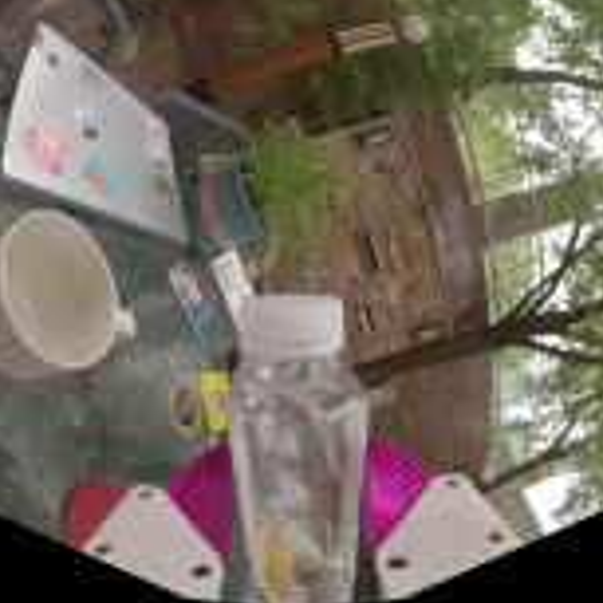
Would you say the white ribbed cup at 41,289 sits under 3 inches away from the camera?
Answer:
no
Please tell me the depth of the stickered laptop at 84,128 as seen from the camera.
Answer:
Close to 28.0 centimetres.
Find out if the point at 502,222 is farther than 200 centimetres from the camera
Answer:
yes
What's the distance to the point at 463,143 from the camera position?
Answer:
It's 299.7 centimetres away.
